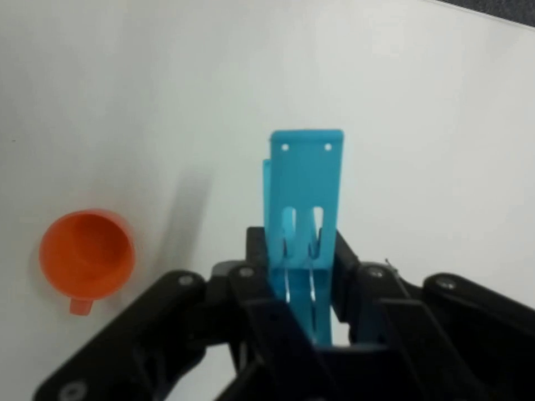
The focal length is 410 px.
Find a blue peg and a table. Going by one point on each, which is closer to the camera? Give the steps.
Blue peg: pixel (305, 178), depth ≈ 13.7 cm
Table: pixel (440, 138), depth ≈ 29.6 cm
Comparison: 13.7 < 29.6
Closer to the camera: blue peg
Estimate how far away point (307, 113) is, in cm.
28.7
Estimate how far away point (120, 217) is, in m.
0.291
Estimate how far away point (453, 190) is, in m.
0.305
